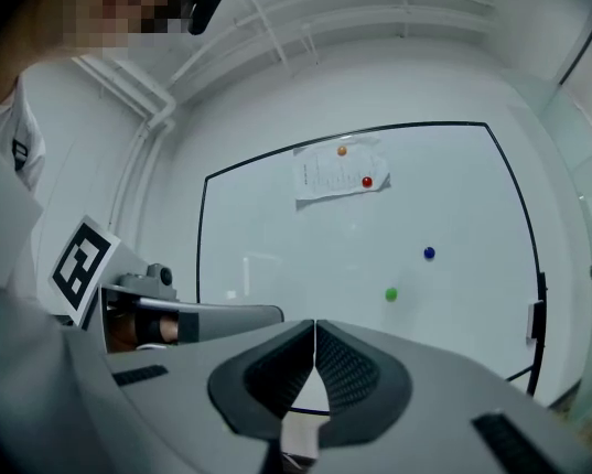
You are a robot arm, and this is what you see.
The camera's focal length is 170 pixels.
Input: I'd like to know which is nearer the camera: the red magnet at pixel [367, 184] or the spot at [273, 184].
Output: the red magnet at pixel [367, 184]
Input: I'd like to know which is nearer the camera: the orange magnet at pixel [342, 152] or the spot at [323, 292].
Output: the spot at [323, 292]
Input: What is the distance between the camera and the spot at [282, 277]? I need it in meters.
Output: approx. 0.483 m
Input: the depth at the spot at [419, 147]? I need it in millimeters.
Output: approx. 414 mm
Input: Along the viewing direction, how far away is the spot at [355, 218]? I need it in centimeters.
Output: approx. 44.3 cm
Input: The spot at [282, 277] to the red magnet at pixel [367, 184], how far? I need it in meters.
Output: approx. 0.369 m
